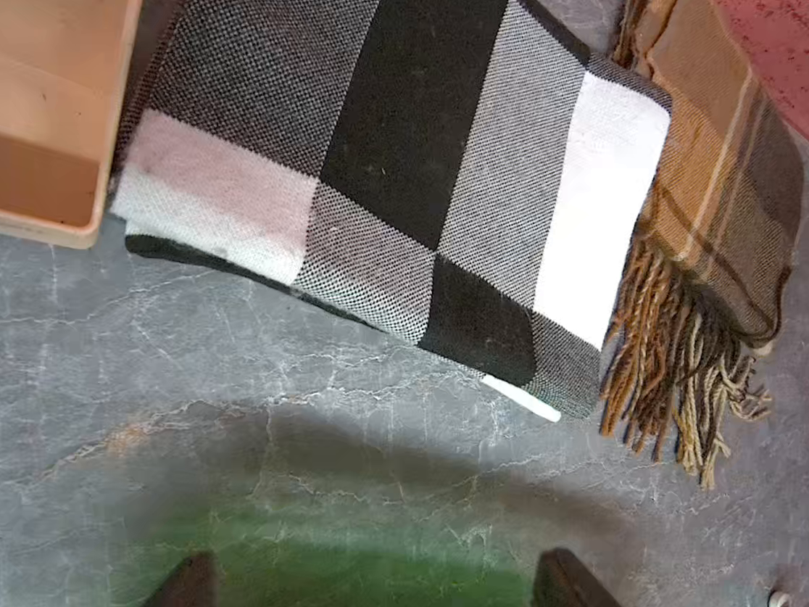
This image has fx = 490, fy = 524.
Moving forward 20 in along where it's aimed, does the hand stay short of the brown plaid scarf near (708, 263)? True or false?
False
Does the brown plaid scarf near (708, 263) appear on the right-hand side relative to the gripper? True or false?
True
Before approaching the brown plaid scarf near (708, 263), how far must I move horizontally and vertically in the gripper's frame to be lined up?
10.6 in to the right and 2.7 in down
